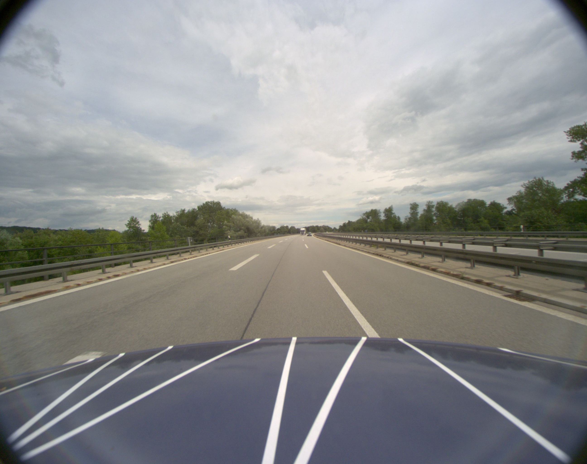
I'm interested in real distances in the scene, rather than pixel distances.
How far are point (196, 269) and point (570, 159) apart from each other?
59696 mm

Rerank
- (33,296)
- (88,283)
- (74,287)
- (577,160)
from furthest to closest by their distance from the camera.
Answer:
(577,160)
(88,283)
(74,287)
(33,296)

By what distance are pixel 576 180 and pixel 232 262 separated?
5580 centimetres

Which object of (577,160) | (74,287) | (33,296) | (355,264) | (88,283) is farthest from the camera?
(577,160)

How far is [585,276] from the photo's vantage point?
3.84m

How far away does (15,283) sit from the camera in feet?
17.2

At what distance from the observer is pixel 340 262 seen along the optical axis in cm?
1078

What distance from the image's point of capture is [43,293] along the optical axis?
588 centimetres

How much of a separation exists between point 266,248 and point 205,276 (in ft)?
42.7

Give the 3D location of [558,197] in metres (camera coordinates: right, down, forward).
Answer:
(42.67, -5.89, 33.35)

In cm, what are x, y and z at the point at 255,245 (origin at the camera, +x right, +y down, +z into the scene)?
(-506, 138, 2681)

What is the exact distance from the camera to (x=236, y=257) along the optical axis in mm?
13573

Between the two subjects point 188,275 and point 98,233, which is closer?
point 188,275

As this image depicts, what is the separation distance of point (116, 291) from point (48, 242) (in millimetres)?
56184

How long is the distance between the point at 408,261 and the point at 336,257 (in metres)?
4.23

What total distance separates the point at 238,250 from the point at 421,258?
14.3 m

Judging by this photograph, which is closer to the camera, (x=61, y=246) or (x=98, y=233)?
(x=61, y=246)

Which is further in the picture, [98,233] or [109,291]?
[98,233]

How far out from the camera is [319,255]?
46.0ft

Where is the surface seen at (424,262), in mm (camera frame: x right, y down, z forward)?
(5722, 1258, 9073)

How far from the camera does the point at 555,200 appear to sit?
34.2 metres

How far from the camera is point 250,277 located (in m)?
7.79

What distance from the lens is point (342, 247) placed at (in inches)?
810
